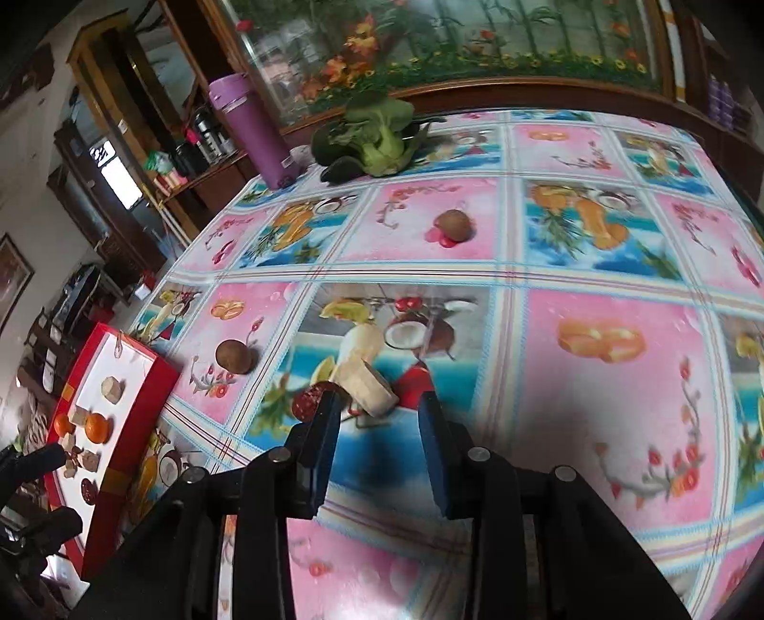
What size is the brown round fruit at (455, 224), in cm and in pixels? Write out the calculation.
True span ≈ 2.5 cm
Opposite edges: (443, 212), (469, 238)
Span in pixels = √((469 − 443)² + (238 − 212)²) = 37 px
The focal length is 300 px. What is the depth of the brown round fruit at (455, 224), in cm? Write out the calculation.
Depth = focal length × true span / span in pixels = 300 × 2.5 / 37 = 20.3 cm
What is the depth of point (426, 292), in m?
0.179
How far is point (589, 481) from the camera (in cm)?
8.6
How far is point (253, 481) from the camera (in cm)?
6.4
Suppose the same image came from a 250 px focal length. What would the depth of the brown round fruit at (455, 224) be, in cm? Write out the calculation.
Depth = focal length × true span / span in pixels = 250 × 2.5 / 37 = 16.9 cm
